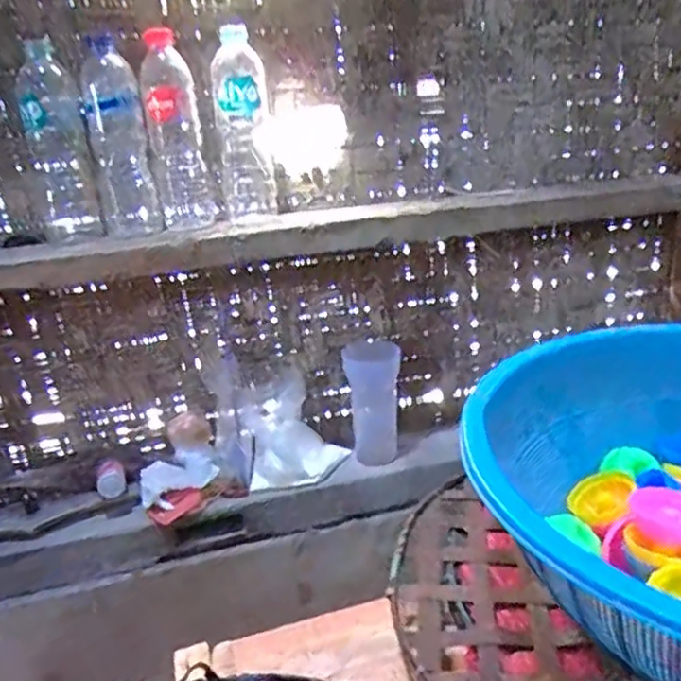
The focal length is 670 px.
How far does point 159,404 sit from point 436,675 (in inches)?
21.79

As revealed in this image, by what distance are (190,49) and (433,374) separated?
0.550 metres

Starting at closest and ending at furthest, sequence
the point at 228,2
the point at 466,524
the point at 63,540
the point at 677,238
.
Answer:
the point at 466,524, the point at 228,2, the point at 63,540, the point at 677,238

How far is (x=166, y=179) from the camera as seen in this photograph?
751mm

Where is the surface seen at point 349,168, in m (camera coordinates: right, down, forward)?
(0.011, -0.219, 0.849)

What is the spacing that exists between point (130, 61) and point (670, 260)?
31.25 inches

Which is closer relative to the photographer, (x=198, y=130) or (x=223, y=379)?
(x=198, y=130)

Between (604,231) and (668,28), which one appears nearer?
(668,28)

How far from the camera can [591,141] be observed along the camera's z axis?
0.906m

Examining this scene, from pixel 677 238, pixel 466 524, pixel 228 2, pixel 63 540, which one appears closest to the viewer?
pixel 466 524

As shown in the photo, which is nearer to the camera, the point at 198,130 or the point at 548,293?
the point at 198,130

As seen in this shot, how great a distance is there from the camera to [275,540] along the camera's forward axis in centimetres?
90.1

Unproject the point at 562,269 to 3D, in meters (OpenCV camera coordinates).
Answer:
(0.324, -0.104, 0.972)

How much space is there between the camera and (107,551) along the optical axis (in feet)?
2.795

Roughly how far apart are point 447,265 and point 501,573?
0.455 metres

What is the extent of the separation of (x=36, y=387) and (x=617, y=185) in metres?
0.835

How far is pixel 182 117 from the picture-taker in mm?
748

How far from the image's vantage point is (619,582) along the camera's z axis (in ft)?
1.256

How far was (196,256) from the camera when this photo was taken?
0.778 meters

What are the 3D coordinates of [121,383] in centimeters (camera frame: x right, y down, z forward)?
(-29.1, 5.7, 88.3)

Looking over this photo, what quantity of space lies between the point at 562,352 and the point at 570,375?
0.111 feet

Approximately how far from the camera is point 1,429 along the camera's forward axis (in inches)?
34.21

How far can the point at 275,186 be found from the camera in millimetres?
818
